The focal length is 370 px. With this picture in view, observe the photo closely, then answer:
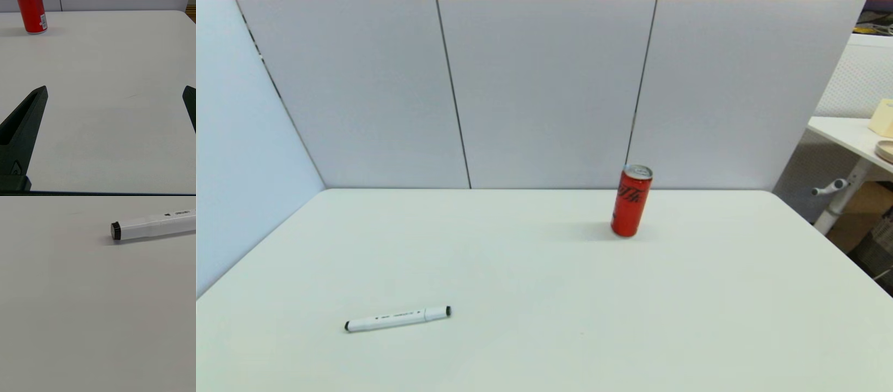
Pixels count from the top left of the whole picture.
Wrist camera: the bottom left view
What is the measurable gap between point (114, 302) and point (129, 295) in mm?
12

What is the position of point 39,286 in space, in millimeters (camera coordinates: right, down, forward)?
(-42, -5, 259)

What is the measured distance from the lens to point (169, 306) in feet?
0.79

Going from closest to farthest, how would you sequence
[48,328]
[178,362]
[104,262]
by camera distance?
[178,362] < [48,328] < [104,262]

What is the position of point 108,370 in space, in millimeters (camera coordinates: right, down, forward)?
(6, 43, 207)

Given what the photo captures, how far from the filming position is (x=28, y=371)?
20.9 cm

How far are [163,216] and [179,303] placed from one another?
3.29 inches

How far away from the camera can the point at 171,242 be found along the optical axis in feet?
0.96

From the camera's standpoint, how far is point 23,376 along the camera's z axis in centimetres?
20.7

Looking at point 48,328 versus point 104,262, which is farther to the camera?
point 104,262

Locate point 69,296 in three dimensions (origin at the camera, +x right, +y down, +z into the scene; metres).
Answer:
(-0.020, 0.002, 0.252)

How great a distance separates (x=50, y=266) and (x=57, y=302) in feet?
0.13

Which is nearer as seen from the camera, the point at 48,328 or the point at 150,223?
the point at 48,328

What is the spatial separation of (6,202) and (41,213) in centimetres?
4.2

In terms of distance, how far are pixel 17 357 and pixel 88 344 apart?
0.141ft

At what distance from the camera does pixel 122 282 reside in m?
0.26

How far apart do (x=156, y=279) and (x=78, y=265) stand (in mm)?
59

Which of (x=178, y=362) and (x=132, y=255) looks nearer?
(x=178, y=362)

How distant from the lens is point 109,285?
25.8cm

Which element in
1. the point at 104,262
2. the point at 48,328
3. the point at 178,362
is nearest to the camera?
the point at 178,362

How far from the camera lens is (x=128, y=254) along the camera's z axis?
0.929 feet

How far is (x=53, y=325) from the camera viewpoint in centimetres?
23.3

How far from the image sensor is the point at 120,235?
0.936 feet
